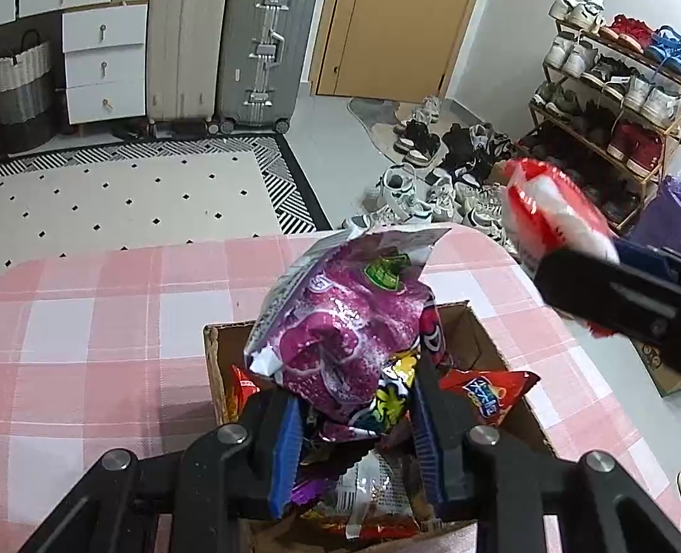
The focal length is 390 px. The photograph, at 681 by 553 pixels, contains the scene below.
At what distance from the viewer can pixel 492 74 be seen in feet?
6.670

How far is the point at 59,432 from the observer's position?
25.7cm

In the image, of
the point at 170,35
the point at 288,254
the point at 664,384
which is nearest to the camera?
the point at 288,254

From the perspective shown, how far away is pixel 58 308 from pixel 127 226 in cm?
84.2

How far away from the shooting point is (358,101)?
2.171 metres

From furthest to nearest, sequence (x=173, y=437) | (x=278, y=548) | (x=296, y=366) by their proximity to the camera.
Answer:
(x=173, y=437) > (x=278, y=548) > (x=296, y=366)

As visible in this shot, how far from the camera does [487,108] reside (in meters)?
2.141

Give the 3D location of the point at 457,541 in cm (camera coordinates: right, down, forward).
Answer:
(9.6, 22.6, 26.5)

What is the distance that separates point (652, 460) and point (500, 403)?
0.333m

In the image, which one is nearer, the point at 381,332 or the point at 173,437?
the point at 381,332

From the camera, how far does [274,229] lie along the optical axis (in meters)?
1.205

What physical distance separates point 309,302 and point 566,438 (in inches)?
15.42

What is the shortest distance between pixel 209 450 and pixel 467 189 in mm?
1596

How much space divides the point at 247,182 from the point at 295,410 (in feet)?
4.427

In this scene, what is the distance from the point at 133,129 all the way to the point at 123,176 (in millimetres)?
343

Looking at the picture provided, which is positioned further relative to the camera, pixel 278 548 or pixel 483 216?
pixel 483 216

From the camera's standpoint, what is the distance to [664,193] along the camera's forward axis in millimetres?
1030

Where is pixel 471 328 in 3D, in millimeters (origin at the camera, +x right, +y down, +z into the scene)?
(106, 43, 304)

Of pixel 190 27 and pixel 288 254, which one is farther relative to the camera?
pixel 190 27

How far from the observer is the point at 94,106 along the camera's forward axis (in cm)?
127.4

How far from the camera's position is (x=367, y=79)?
215.7cm

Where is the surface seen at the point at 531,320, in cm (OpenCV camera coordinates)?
(25.2, 6.0, 47.3)

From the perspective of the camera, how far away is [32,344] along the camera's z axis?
0.998ft
